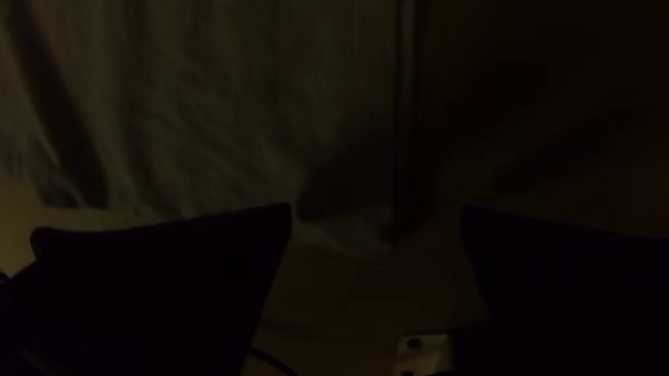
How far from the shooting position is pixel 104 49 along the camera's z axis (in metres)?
0.110

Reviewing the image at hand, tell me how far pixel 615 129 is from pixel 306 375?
0.740 ft

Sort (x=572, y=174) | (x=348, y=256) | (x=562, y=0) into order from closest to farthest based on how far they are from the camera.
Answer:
(x=562, y=0) → (x=572, y=174) → (x=348, y=256)

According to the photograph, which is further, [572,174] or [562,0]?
[572,174]

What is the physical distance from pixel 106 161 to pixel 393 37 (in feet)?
0.461

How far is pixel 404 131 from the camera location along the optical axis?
11.0cm

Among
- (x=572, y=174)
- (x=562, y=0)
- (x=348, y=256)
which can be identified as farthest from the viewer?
(x=348, y=256)

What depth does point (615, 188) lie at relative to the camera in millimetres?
110

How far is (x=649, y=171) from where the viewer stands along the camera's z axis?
103 mm

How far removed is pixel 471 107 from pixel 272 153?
7.1 cm

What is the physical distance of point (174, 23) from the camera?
0.332ft

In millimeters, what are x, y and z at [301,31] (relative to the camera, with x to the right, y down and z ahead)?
(-11, -48, 97)

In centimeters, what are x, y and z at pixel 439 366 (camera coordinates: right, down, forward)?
(6.0, 11.3, 18.5)

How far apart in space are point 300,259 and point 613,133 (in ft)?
0.457

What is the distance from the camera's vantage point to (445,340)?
0.559ft

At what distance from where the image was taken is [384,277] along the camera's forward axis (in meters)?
0.147

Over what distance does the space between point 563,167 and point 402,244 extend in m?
0.070

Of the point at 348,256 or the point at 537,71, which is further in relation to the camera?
the point at 348,256

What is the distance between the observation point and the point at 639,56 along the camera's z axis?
81 mm

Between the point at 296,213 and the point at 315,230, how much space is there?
0.034 feet

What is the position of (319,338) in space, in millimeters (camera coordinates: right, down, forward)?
(-11, 85, 180)

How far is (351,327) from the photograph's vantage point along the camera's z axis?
17.1 cm
